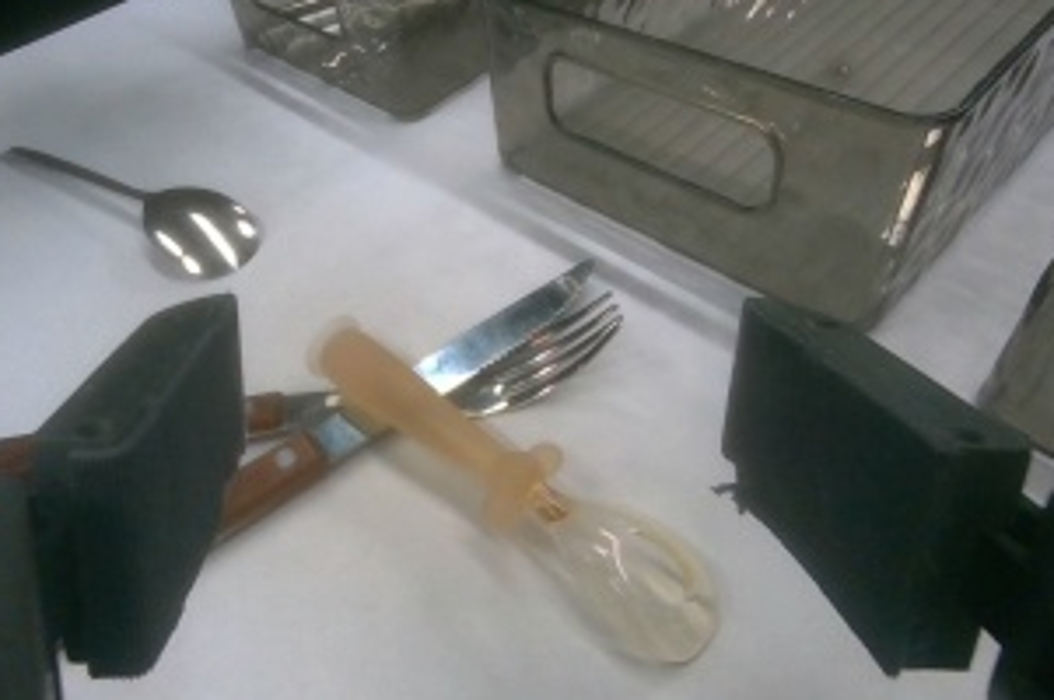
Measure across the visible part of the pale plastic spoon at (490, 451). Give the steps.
Physical span ≈ 12.7 cm
Opposite edges: (346, 323), (704, 642)
Apparent span = √((704 - 346)² + (642 - 323)²) = 480 px
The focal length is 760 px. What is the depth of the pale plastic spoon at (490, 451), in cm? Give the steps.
Distance from the camera = focal length · physical span / apparent span = 760 · 12.7 / 480 = 20.1 cm
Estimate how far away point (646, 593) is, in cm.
18.2
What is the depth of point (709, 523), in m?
0.192
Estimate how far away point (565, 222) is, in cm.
28.0
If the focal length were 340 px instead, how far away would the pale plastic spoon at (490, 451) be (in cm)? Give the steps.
Distance from the camera = focal length · physical span / apparent span = 340 · 12.7 / 480 = 9.0 cm
